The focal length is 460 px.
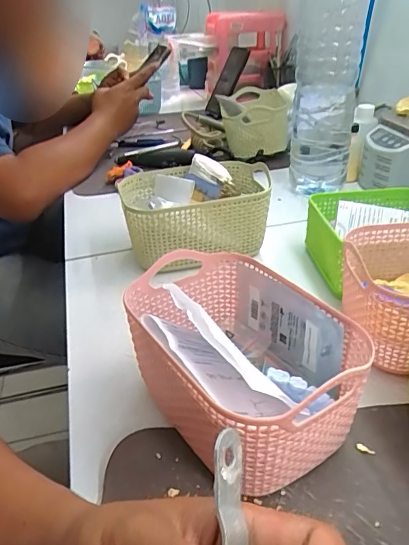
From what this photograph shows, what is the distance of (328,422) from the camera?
10.34 inches

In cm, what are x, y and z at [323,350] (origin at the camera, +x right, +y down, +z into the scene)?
(8.4, 5.6, 32.6)

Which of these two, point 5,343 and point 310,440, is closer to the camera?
point 310,440

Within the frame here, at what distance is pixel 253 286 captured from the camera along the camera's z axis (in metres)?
0.376

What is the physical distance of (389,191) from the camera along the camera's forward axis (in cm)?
53.3

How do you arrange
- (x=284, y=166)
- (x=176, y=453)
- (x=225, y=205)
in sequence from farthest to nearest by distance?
(x=284, y=166) > (x=225, y=205) > (x=176, y=453)

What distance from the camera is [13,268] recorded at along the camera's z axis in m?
0.865

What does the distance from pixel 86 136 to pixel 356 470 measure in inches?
26.16

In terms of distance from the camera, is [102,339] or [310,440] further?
[102,339]

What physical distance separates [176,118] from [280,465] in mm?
945

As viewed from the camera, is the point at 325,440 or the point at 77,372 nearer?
the point at 325,440

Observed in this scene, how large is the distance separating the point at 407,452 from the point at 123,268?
35.0 centimetres

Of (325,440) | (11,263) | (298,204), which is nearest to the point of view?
(325,440)

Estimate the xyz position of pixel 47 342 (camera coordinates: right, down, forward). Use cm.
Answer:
(-25.9, 11.5, 75.3)

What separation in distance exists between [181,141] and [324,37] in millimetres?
378

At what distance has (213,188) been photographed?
55.9 centimetres

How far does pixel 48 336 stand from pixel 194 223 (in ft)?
1.287

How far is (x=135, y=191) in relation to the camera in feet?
1.781

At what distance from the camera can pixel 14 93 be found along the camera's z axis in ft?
3.668

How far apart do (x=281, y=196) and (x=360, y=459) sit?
1.498ft

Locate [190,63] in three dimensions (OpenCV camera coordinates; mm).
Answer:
(-44, -653, 1424)

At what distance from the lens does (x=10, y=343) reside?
0.789 metres

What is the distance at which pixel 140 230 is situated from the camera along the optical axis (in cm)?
48.6
